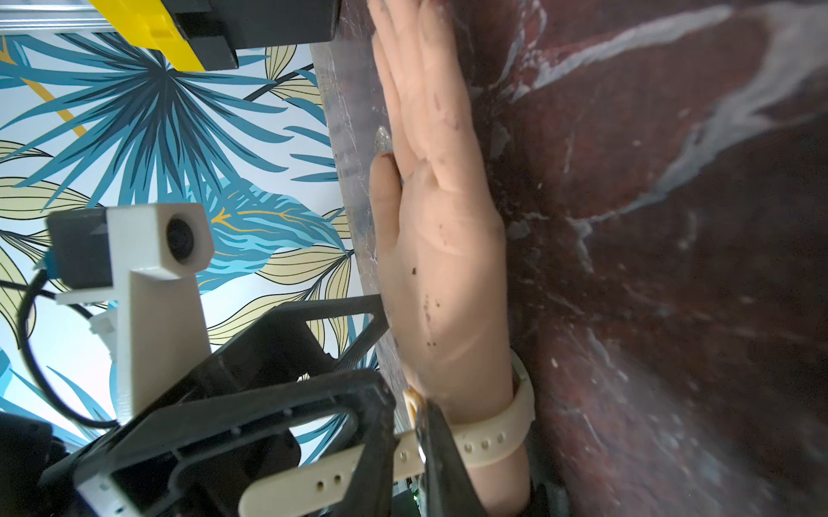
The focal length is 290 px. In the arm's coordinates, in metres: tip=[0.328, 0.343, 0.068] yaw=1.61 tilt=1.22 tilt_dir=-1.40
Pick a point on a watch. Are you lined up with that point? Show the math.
Watch: at (491, 440)
Spot straight below the gripper: (468, 397)
Offset right in the image ≈ 0.011 m
Offset up in the image ≈ -0.010 m
Image right, in the arm's axes = (cos(yaw), sin(yaw)) = (cos(1.61), sin(1.61)) = (-0.039, 0.999)
Image up, in the arm's axes = (-sin(yaw), cos(yaw)) = (-0.999, -0.039)
Move = offset right × image right + offset up × image up = 0.011 × (-0.039, 0.999) + (-0.010) × (-0.999, -0.039) = (0.010, 0.011) m
New position = tip + move = (0.328, 0.343) + (0.010, 0.011) = (0.338, 0.354) m
Distance to move = √(0.010² + 0.011²) = 0.015 m
Lined up (within 0.02 m)? 0.015 < 0.02, so yes
